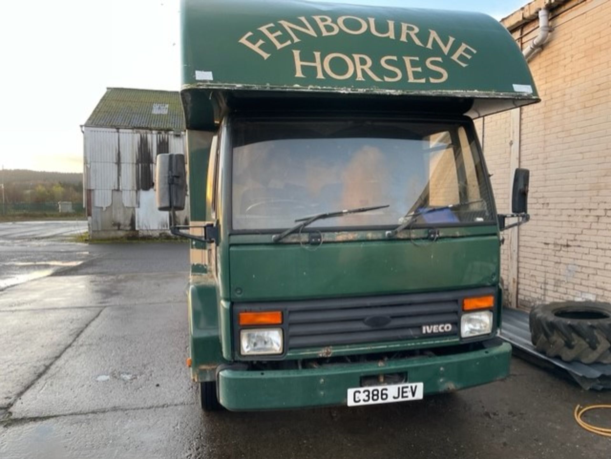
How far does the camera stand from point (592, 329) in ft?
12.7

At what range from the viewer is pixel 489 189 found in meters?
3.26

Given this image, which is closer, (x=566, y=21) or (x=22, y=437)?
(x=22, y=437)

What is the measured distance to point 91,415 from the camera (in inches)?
146

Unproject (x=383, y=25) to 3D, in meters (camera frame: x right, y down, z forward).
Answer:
(0.55, -1.44, 3.11)

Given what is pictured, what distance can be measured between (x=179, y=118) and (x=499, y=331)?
20.6m

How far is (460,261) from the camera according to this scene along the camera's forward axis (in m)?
2.97

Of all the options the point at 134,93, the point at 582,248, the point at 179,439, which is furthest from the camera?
the point at 134,93

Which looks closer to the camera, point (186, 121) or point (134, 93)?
point (186, 121)

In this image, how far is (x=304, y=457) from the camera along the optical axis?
3.05 metres

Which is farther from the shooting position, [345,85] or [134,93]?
[134,93]

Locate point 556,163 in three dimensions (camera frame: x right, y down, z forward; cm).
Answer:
(310, -81, 541)

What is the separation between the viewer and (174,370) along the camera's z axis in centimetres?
478

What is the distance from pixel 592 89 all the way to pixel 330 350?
439 cm

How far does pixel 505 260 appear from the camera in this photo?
6426 mm

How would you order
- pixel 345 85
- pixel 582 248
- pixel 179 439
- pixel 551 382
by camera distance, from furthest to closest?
pixel 582 248, pixel 551 382, pixel 179 439, pixel 345 85

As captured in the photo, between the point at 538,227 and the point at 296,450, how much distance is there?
4.34 m

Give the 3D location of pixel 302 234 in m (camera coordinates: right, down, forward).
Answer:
(-0.02, 0.03, 2.71)

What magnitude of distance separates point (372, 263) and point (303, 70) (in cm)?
130

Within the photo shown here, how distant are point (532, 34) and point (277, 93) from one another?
476cm

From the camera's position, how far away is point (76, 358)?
518 centimetres

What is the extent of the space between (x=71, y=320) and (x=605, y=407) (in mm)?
7011

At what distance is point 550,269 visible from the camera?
18.2 feet
